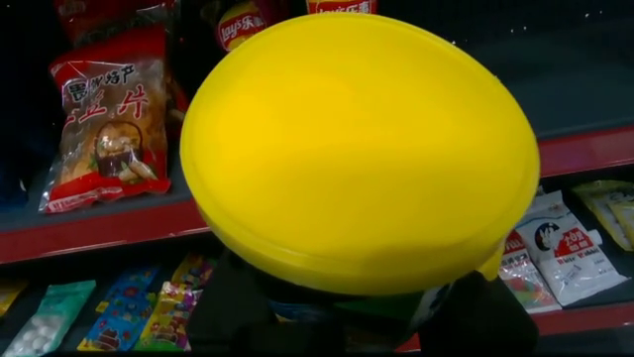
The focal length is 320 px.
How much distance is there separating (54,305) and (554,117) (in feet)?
3.74

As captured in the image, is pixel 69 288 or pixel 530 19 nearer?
pixel 530 19

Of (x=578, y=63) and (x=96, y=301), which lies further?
(x=96, y=301)

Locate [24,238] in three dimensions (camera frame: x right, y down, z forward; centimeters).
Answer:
(-38.1, 6.4, 41.6)

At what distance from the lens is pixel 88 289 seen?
872mm

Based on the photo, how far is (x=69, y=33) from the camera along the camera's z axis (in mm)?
534

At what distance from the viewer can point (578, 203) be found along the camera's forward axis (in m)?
0.72

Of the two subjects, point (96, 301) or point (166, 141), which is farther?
point (96, 301)

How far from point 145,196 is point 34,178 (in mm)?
263

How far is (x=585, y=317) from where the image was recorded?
1.959 feet

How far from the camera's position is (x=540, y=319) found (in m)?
0.60

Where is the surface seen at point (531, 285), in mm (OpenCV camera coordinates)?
(410, 185, 620)

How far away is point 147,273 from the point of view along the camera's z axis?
2.813 feet

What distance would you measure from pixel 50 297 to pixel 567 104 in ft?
3.90

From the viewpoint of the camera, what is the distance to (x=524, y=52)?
1.700ft

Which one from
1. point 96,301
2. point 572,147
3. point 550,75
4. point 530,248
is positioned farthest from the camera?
point 96,301

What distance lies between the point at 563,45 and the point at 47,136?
881 mm

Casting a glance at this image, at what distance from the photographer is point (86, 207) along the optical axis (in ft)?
1.38

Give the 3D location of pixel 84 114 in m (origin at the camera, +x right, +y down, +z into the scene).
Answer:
(-0.324, -0.103, 0.443)

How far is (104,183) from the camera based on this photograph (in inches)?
16.34

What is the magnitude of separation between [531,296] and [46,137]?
93.3 centimetres

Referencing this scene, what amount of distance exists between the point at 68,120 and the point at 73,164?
72mm

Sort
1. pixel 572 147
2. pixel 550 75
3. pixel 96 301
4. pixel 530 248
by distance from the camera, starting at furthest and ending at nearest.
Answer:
pixel 96 301 > pixel 530 248 > pixel 550 75 > pixel 572 147
